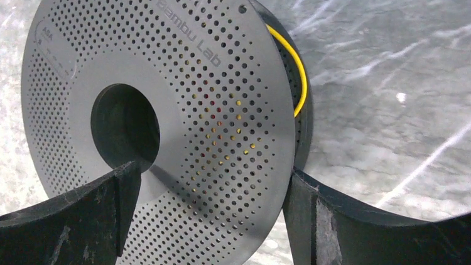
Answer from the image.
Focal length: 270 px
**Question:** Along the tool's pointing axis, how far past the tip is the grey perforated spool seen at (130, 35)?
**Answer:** approx. 0.049 metres

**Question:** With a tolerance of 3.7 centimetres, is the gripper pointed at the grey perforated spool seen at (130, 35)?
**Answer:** no

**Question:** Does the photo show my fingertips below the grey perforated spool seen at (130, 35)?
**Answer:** yes

